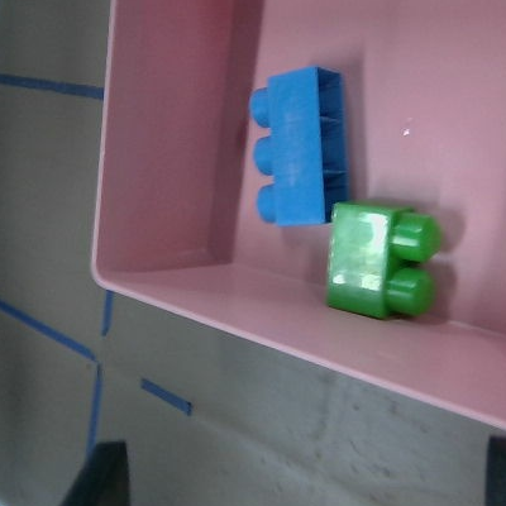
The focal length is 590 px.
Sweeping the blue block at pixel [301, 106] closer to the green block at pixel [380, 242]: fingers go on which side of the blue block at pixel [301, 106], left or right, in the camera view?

left

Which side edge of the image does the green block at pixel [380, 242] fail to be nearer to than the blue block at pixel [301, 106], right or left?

left

